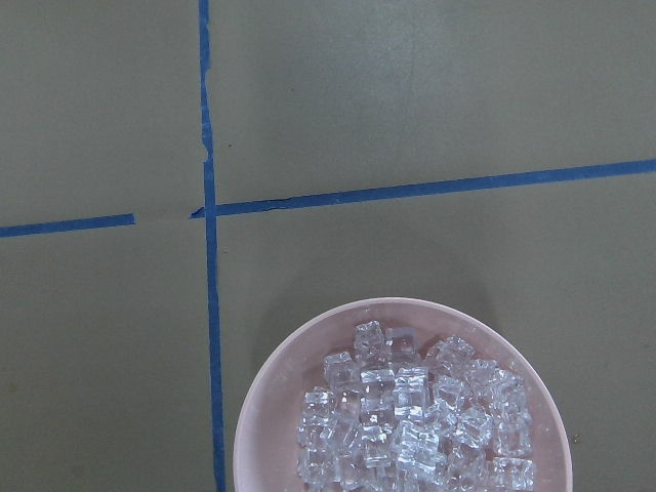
How far away from the viewer does the surface at 425,43 sit?
41.2 centimeters.
is the surface at 333,236 more distant from the lens than the surface at 466,341
(yes/no)
Yes.
i need the depth for the surface at 187,339
41.3 centimeters.
